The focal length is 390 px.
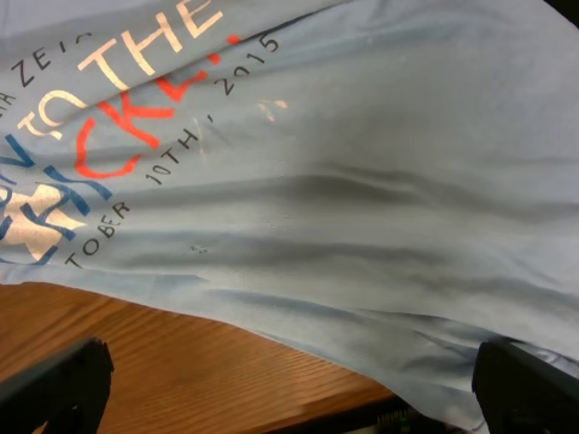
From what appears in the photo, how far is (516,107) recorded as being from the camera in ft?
0.874

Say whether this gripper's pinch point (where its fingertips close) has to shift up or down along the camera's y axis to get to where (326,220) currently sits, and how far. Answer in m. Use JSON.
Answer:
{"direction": "up", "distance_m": 0.032}

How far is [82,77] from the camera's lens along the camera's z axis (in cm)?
28.4

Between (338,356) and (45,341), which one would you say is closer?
(338,356)

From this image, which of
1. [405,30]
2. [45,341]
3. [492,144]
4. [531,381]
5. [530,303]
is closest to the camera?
[531,381]

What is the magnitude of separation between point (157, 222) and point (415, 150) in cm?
20.9

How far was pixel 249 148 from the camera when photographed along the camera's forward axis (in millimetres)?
292

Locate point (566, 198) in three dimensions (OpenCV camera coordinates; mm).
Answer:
(204, -14, 284)

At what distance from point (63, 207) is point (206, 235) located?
12.0cm

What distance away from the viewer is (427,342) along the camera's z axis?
1.117 ft

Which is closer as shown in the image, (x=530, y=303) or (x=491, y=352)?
(x=491, y=352)

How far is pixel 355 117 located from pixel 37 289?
319 mm

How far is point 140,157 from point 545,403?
291mm

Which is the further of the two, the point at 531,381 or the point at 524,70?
the point at 524,70

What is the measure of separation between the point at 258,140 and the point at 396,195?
0.366 feet

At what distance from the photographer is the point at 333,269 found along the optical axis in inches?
12.58

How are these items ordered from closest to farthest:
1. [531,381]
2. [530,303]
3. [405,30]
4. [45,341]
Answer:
[531,381] < [405,30] < [530,303] < [45,341]

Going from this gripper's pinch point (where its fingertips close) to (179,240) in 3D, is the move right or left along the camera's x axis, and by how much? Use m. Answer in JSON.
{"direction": "left", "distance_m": 0.091}

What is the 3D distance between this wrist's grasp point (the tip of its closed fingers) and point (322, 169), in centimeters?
21.2

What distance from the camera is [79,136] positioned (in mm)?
299

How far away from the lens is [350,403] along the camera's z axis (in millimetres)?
352

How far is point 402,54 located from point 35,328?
0.401m

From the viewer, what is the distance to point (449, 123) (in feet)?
0.900

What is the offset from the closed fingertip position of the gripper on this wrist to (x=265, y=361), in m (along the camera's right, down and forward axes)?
(-0.022, 0.100, 0.270)

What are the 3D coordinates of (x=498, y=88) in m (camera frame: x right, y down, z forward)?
(0.142, -0.087, 0.263)

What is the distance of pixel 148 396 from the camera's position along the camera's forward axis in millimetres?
393

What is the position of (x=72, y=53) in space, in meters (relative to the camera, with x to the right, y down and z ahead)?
(-0.155, -0.117, 0.278)
